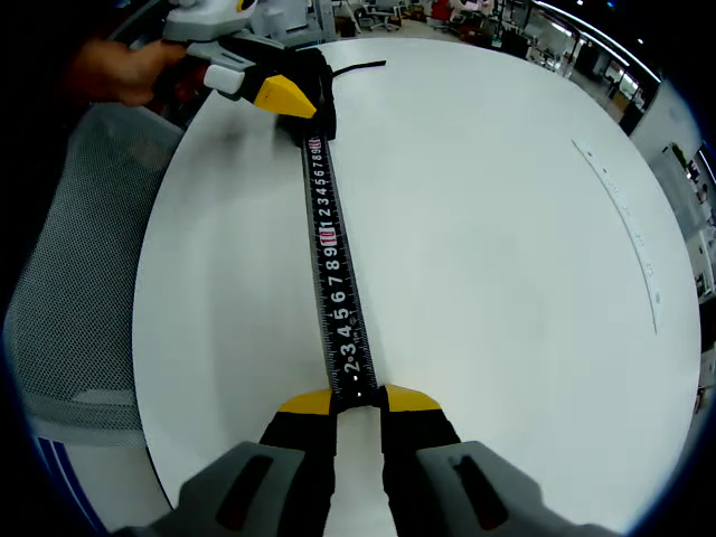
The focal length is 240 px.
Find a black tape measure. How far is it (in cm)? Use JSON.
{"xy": [349, 364], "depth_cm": 11.1}
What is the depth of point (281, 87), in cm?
12.3
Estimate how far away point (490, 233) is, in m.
0.152
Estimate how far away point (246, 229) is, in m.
0.166
